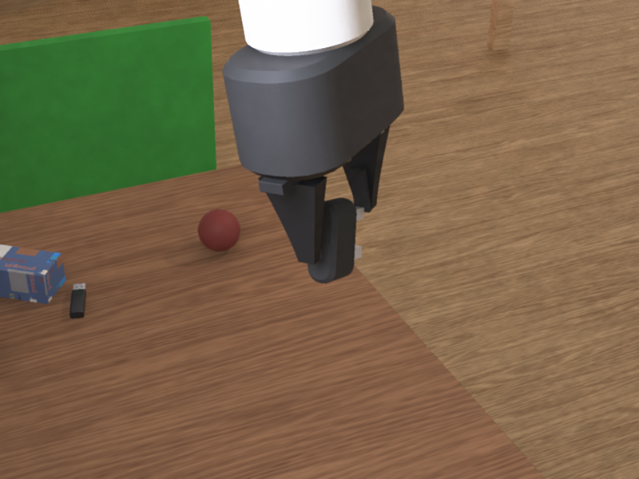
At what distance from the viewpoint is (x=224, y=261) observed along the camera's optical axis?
1.112 meters

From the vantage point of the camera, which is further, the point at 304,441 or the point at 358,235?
the point at 358,235

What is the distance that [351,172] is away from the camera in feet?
1.840

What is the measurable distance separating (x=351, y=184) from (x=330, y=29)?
0.394 feet

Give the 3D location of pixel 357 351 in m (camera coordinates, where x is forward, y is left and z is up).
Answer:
(0.983, -0.036, -0.107)

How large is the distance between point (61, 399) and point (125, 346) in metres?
0.090

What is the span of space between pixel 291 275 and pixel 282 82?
2.107 ft

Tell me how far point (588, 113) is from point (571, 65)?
0.449 meters

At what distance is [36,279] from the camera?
1.024m

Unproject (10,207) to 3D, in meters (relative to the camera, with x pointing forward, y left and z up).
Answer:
(1.416, 0.425, 0.044)

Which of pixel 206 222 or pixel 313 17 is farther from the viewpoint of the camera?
pixel 206 222

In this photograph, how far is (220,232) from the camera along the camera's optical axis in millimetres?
1098

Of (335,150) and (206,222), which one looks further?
(206,222)

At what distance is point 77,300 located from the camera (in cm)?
103.2

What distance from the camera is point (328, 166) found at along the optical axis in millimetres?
482

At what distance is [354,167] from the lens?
1.840 ft

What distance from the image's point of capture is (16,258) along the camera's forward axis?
1.046 metres
